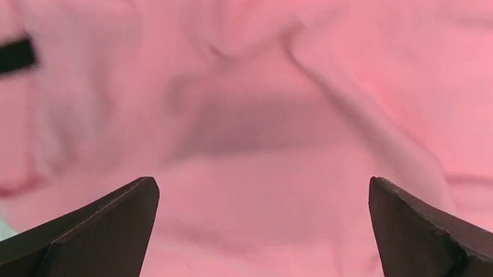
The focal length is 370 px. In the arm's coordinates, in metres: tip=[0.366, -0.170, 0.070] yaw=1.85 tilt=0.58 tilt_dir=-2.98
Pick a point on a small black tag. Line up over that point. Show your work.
Small black tag: pixel (15, 56)
Going straight down, the gripper lands at: (256, 140)
Offset right in the image ≈ -0.120 m
Offset up in the image ≈ 0.047 m
Image right, in the arm's axes = (cos(yaw), sin(yaw)) = (cos(1.85), sin(1.85)) = (-0.276, 0.961)
Image up, in the arm's axes = (-sin(yaw), cos(yaw)) = (-0.961, -0.276)
Move = offset right × image right + offset up × image up = -0.120 × (-0.276, 0.961) + 0.047 × (-0.961, -0.276) = (-0.012, -0.128) m
Goal = tip + move = (0.366, -0.170) + (-0.012, -0.128) = (0.354, -0.298) m
Length of the move = √((-0.012)² + (-0.128)²) = 0.129 m
Lined up before the move (within 0.02 m)? 0.129 ≥ 0.02, so no
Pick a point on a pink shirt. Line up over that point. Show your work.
Pink shirt: pixel (258, 53)
Going straight down, the gripper lands at: (256, 140)
Offset right in the image ≈ 0.001 m
Offset up in the image ≈ 0.048 m
Image right, in the arm's axes = (cos(yaw), sin(yaw)) = (cos(1.85), sin(1.85)) = (-0.276, 0.961)
Image up, in the arm's axes = (-sin(yaw), cos(yaw)) = (-0.961, -0.276)
Move = offset right × image right + offset up × image up = 0.001 × (-0.276, 0.961) + 0.048 × (-0.961, -0.276) = (-0.046, -0.012) m
Goal = tip + move = (0.366, -0.170) + (-0.046, -0.012) = (0.320, -0.182) m
Length of the move = √((-0.046)² + (-0.012)²) = 0.048 m
Lined up before the move (within 0.02 m)? 0.048 ≥ 0.02, so no
